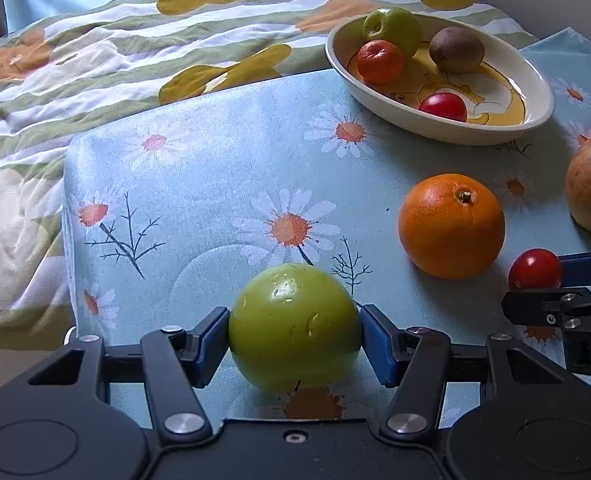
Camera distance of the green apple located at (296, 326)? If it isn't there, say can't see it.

Around 123 millimeters.

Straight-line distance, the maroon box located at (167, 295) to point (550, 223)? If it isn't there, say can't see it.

can't see it

